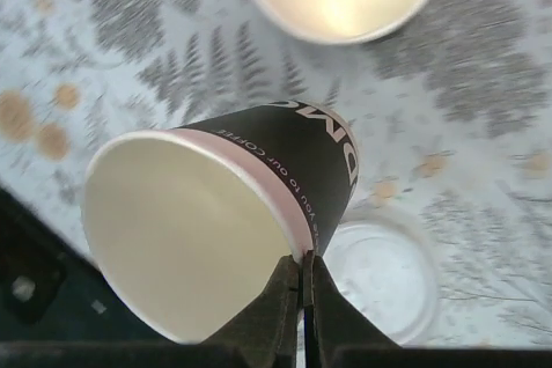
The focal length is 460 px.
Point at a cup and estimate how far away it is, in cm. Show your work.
Pixel: (194, 207)
Endpoints: (106, 277), (333, 112)
Size in pixels = √((333 - 106)² + (277 - 112)²) = 281 px
True size ≈ 12.4 cm
Distance from the camera = focal length · true size / size in pixels = 460 · 12.4 / 281 = 20.3 cm
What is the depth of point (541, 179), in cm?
27.6
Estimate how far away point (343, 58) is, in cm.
28.8
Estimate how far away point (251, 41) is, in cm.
30.0
